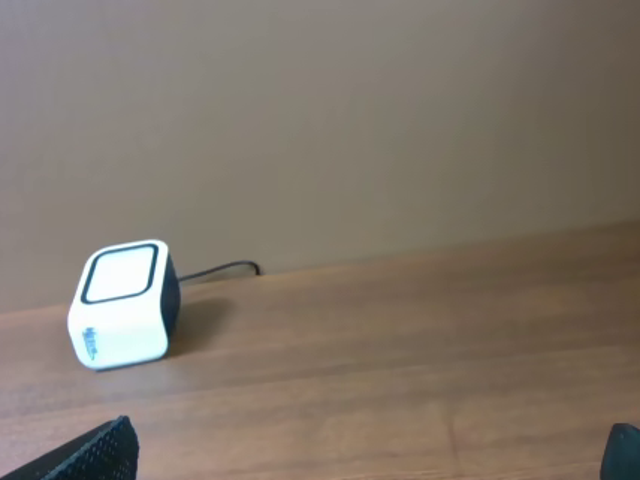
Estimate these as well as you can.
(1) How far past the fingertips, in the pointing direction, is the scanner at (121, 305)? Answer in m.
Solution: 0.333 m
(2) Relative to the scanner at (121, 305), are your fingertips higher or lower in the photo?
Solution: Lower
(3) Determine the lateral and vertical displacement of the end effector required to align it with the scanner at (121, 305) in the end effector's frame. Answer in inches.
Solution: Left: 9.5 in / down: 6.1 in
